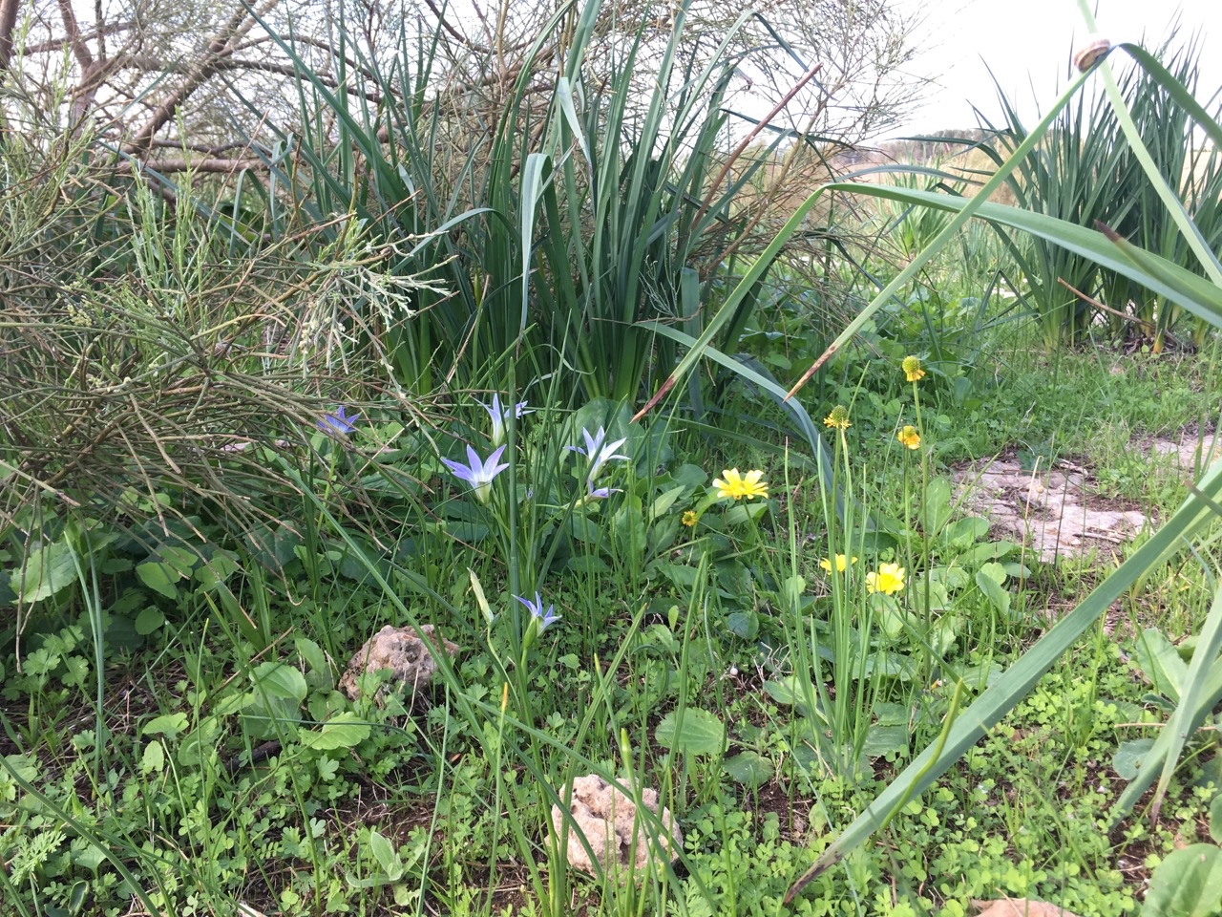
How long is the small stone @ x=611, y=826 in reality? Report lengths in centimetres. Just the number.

7.0

